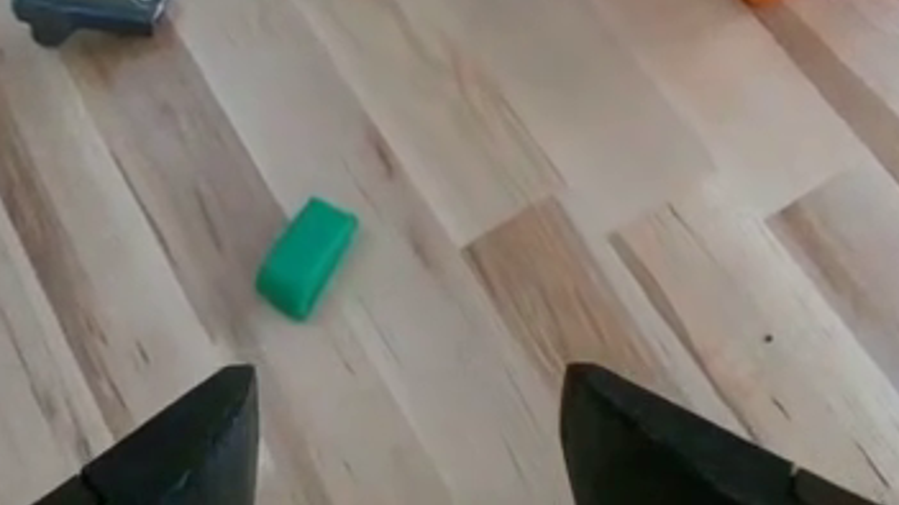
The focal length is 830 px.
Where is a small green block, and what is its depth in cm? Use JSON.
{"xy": [308, 252], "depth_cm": 27.0}
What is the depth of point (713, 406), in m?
0.26
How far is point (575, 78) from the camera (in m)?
0.29
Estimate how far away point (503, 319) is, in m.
0.28
